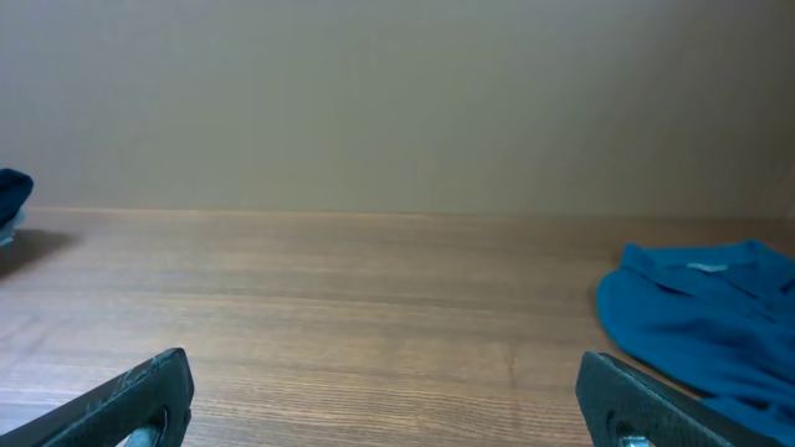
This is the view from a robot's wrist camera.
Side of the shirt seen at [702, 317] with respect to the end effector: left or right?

right

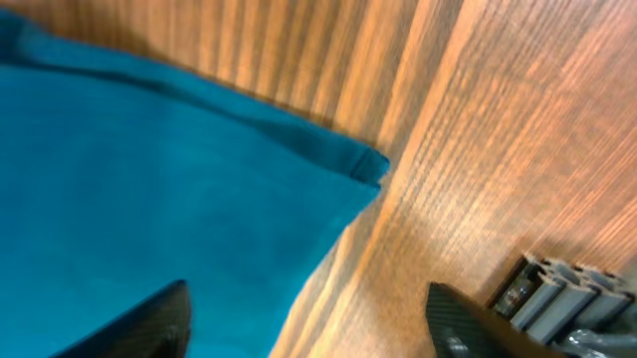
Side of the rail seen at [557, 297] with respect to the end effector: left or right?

right

